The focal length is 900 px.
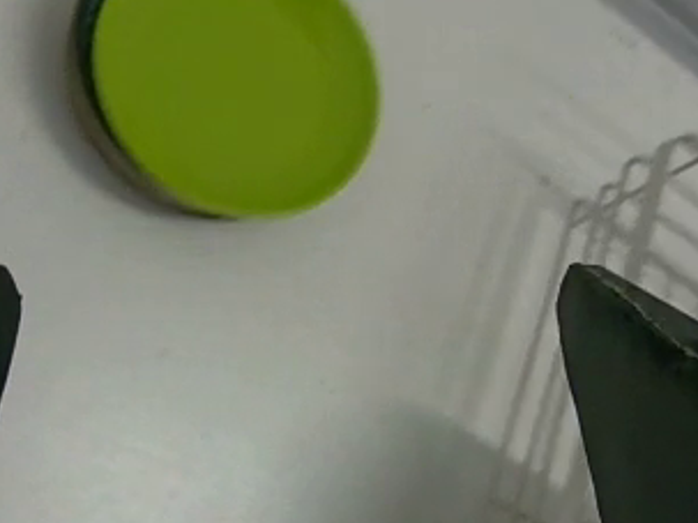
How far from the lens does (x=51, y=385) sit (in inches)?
15.68

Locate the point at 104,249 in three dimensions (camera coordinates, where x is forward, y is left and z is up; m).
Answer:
(0.421, 0.115, 0.006)

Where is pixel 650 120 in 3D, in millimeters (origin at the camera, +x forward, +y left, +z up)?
(630, -211, 100)

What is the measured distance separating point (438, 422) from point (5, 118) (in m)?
0.272

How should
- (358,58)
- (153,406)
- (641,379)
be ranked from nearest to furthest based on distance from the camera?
(641,379)
(153,406)
(358,58)

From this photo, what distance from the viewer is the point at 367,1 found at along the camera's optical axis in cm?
52.5

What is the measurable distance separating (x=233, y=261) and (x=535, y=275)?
0.643 ft

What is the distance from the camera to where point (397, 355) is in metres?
0.490

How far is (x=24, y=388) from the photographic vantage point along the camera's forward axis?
0.393 m

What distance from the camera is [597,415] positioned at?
0.439 ft

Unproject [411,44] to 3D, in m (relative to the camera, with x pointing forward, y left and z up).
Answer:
(0.535, -0.037, 0.132)

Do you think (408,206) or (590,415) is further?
(408,206)

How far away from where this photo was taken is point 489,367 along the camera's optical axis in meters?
0.519

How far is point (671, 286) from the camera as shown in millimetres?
605

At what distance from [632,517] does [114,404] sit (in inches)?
12.81

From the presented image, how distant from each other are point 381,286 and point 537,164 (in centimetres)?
14.6

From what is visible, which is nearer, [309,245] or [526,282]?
[309,245]

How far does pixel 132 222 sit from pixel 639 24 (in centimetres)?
41.1

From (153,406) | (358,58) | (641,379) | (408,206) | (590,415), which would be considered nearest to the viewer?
(641,379)

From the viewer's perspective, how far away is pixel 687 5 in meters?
0.672

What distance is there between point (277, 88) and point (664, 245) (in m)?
0.301

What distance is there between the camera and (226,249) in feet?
1.482

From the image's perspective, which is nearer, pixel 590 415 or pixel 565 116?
pixel 590 415
